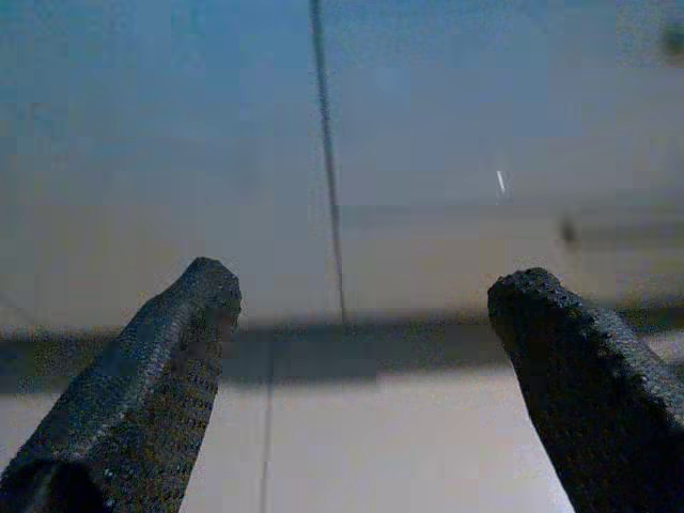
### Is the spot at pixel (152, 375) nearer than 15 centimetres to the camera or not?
Yes

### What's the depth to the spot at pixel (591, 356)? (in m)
0.068

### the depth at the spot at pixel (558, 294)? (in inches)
3.2

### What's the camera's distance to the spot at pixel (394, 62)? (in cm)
41.4

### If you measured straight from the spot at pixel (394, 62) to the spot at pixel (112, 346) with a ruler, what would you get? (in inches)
16.1

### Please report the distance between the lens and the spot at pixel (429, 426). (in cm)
72.7

